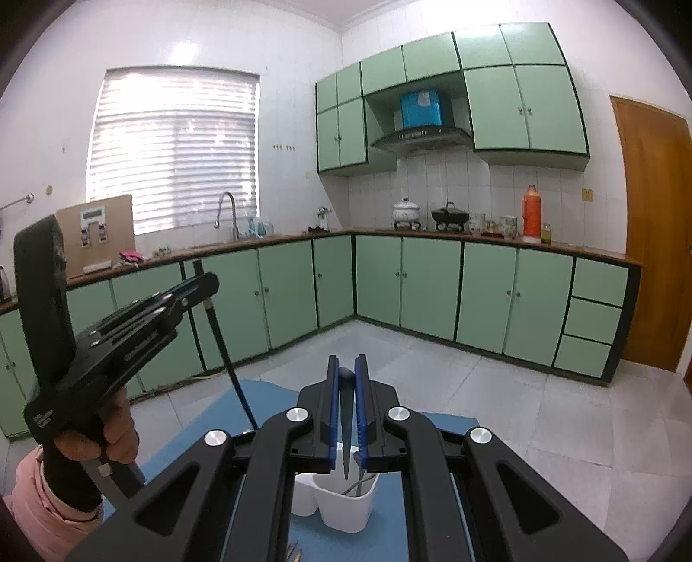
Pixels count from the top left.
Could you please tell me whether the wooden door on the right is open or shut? The wooden door is shut.
Which is farther away in this picture, point [166, 231] or the blue mat at [216, 415]? Point [166, 231].
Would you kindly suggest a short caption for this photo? Handheld gripper at work in a kitchen
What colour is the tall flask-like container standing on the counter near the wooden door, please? It is orange-red.
